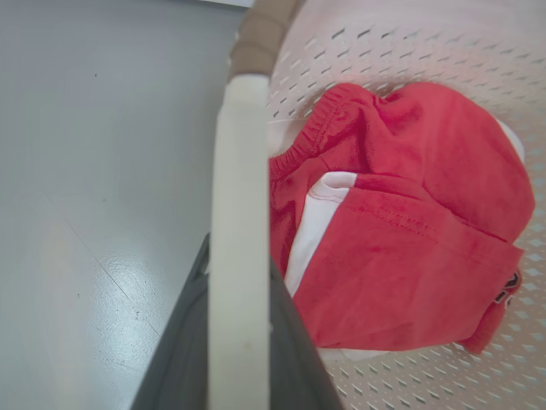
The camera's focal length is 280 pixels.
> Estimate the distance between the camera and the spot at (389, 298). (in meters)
0.176
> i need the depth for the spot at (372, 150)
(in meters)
0.168
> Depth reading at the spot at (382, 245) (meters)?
0.170
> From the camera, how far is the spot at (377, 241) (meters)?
0.169
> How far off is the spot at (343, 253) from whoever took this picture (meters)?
0.167
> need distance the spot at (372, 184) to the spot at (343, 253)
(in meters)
0.043
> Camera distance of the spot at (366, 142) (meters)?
0.169
